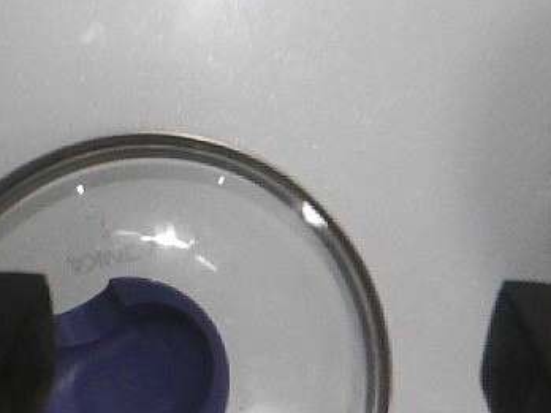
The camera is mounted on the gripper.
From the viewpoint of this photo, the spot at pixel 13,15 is 12 inches away.
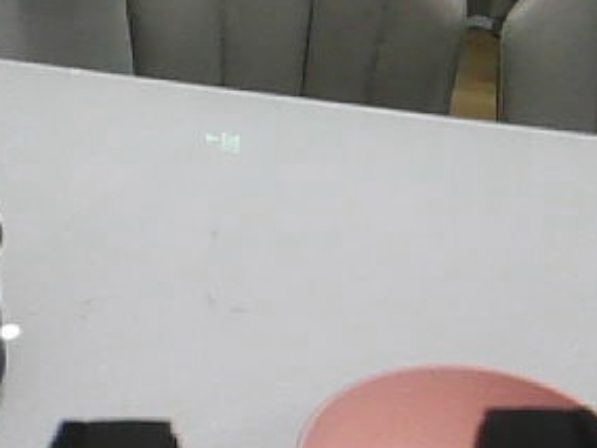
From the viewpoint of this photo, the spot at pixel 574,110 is 51 inches away.
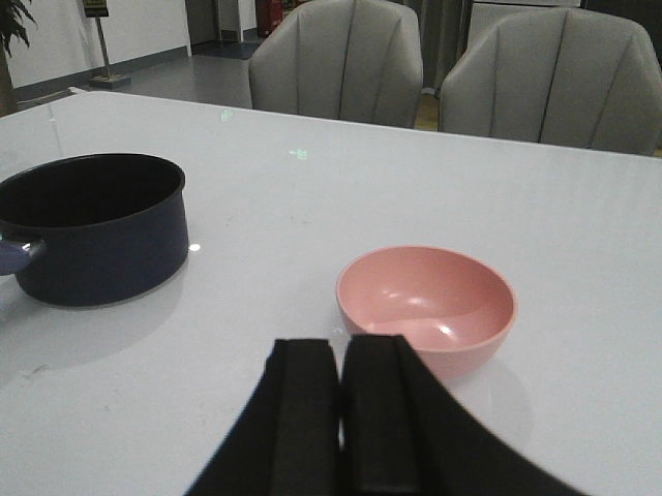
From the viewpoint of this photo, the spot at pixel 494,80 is 48 inches away.
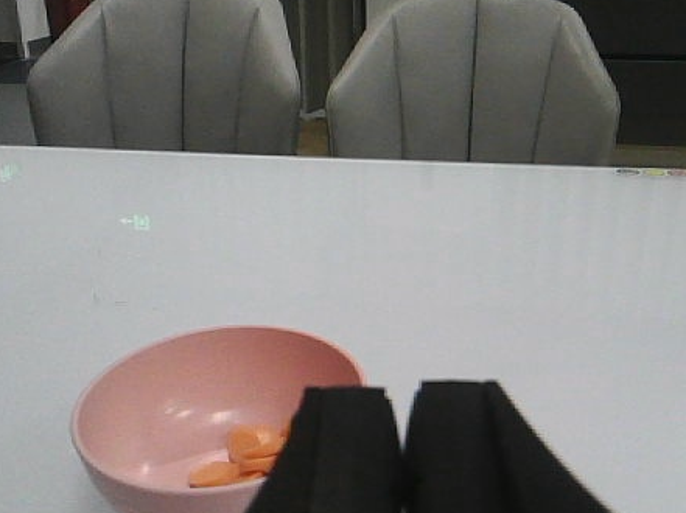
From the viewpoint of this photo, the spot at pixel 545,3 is 51 inches away.
